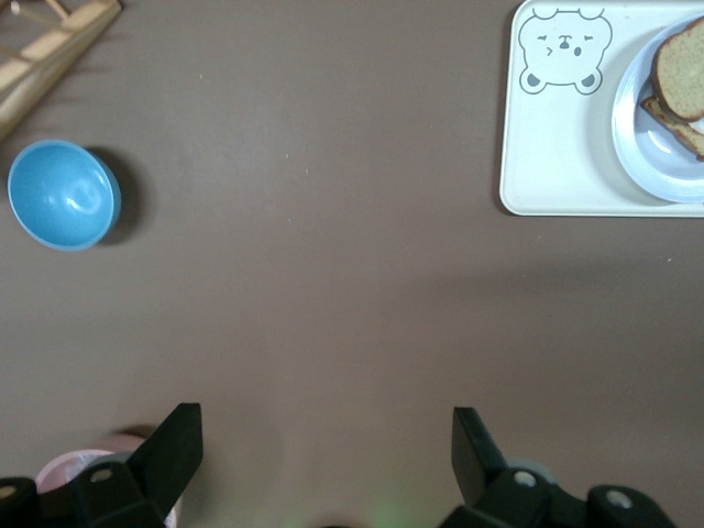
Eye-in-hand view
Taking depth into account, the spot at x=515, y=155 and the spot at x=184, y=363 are 55.5 cm apart.
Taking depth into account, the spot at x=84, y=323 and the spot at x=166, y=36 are 41.9 cm apart.
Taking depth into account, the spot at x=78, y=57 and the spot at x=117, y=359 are 41.9 cm apart.
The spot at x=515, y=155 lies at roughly 56.2 cm from the camera.
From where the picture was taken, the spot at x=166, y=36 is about 54.3 cm away.
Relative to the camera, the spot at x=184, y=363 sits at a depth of 63.4 cm.
